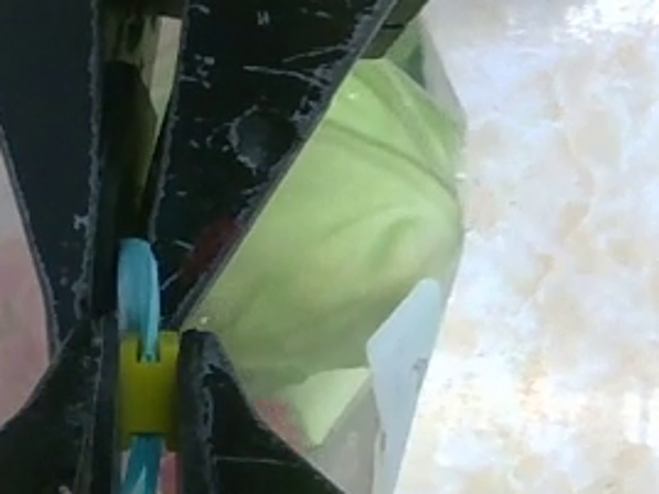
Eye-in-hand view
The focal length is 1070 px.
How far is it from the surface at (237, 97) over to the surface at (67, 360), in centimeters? Looks like 3.7 cm.
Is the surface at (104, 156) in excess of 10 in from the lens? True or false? false
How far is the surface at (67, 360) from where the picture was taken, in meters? Depth: 0.125 m.
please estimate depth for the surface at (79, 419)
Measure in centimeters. It's roughly 10.6 cm from the lens.
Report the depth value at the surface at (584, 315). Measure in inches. 16.4 in, roughly.
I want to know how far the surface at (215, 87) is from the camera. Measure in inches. Close to 4.7 in.
